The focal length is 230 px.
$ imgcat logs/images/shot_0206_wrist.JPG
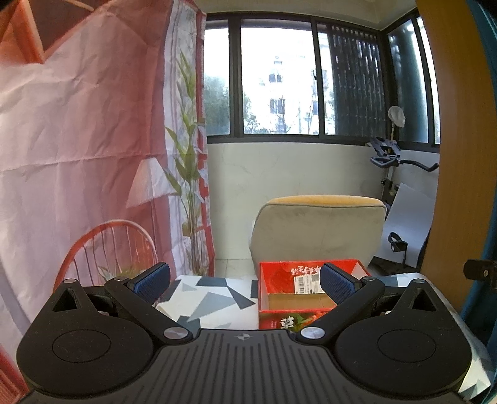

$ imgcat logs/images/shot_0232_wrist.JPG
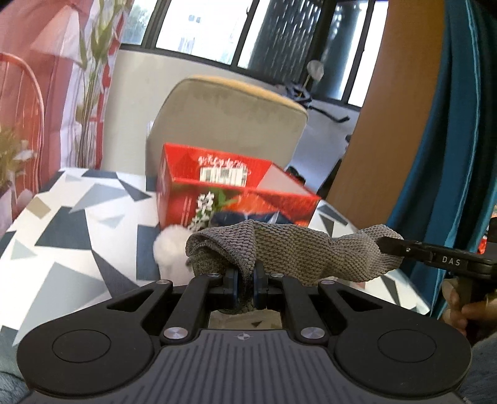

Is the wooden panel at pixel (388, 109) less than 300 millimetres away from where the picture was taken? no
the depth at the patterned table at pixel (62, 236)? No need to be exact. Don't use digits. two hundred eighty-seven millimetres
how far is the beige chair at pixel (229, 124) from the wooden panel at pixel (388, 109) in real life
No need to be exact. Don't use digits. five hundred forty-one millimetres
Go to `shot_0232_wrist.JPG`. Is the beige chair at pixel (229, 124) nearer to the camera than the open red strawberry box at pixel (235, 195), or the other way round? the open red strawberry box
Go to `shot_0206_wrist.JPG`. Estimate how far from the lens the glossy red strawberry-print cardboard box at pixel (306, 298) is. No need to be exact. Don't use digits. six hundred four millimetres
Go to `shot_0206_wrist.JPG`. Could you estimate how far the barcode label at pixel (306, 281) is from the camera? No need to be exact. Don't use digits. six hundred ten millimetres
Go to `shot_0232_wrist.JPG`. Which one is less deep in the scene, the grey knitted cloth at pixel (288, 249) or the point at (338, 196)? the grey knitted cloth at pixel (288, 249)
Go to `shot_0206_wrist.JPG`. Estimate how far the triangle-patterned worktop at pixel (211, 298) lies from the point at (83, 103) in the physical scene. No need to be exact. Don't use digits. six hundred twenty-six millimetres
